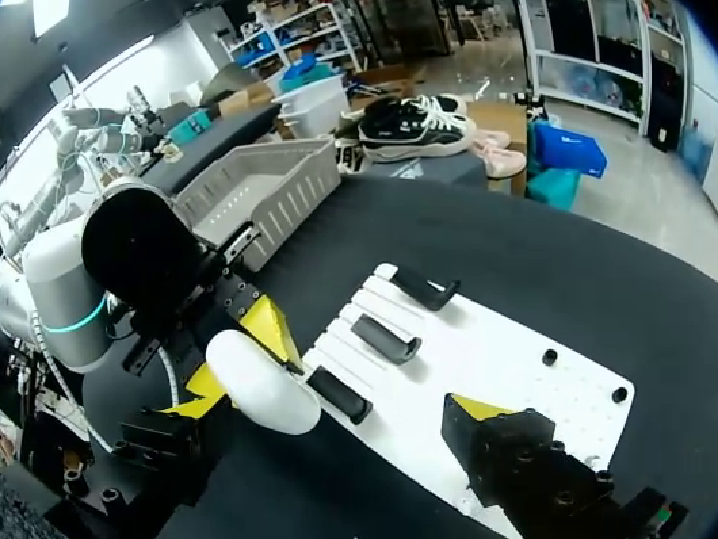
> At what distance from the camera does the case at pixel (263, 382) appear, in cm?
~9.4 centimetres
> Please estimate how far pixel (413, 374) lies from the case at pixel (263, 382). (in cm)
~16.6 centimetres
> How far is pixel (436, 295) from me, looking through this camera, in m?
~0.248 metres
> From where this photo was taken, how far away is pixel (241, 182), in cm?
~63.6 centimetres
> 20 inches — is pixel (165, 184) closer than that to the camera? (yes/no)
no
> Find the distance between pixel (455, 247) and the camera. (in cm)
~31.2 centimetres
